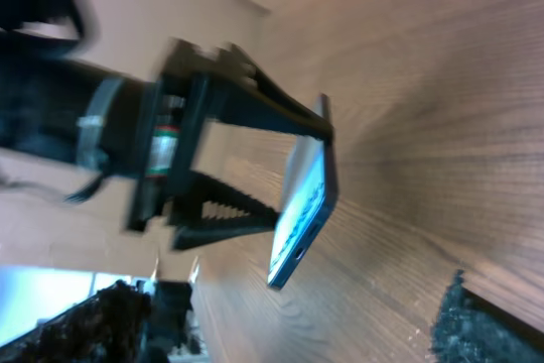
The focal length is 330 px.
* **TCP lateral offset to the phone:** 0.010 m right
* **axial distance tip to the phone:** 0.104 m
